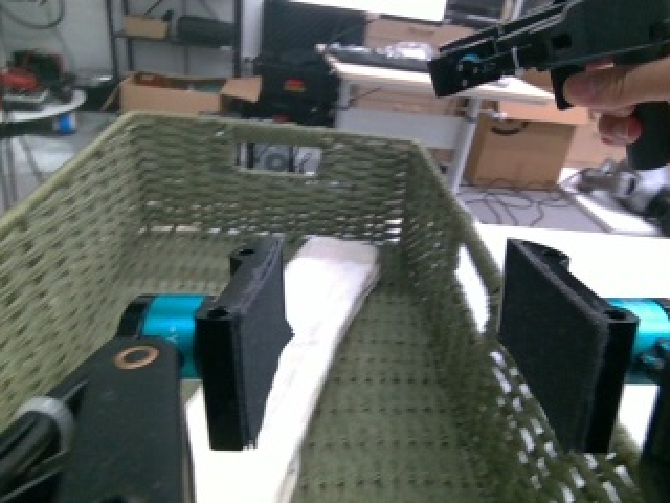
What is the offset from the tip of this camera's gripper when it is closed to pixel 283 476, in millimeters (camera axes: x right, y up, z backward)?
(-41, -114, -132)

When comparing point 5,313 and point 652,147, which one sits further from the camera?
point 652,147

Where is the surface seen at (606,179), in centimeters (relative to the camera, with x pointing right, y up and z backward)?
(149.9, 39.9, -244.8)

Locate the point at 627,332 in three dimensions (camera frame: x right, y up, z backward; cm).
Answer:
(4.4, -1.2, -6.7)

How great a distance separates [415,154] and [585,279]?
245 millimetres

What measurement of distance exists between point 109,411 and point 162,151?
39.7 cm

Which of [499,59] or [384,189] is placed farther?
[384,189]

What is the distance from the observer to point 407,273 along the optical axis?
422 mm

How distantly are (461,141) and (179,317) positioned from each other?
2.106 meters

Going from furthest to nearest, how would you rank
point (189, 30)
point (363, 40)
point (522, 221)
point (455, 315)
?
1. point (189, 30)
2. point (522, 221)
3. point (363, 40)
4. point (455, 315)

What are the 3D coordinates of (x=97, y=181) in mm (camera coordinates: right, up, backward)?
(-170, 50, -330)

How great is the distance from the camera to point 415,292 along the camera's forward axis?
0.393 metres

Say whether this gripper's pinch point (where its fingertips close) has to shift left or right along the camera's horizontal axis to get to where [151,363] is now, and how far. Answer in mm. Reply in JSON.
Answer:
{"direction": "left", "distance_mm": 39}

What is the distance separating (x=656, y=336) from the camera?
7.3 centimetres

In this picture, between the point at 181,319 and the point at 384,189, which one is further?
the point at 384,189

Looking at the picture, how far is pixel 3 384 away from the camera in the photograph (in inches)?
8.92

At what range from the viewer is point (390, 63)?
5.364 ft

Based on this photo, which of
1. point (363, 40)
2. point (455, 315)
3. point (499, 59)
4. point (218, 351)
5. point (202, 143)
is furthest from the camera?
point (363, 40)

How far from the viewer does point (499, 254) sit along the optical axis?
1.678 ft

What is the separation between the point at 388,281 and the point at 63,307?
10.02 inches

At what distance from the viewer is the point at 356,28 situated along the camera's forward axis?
5.914ft

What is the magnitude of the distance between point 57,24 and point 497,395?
3256 millimetres

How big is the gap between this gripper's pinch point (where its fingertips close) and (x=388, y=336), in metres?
0.251

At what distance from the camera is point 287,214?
0.456 m

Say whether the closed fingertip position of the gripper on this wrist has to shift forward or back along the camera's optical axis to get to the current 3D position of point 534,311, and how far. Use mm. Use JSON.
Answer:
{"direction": "back", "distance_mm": 24}

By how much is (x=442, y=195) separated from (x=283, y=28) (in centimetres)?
269.9

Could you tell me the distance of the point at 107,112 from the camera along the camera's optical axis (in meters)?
2.752
